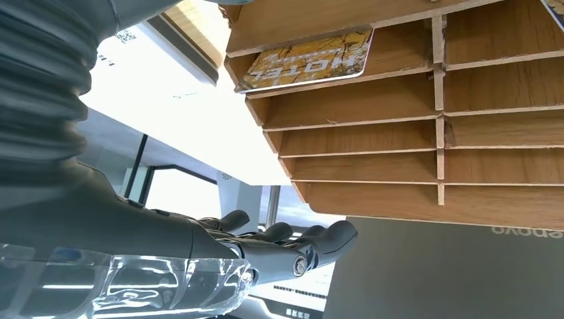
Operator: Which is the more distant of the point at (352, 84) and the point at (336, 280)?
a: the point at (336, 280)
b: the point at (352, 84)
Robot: a: the point at (336, 280)
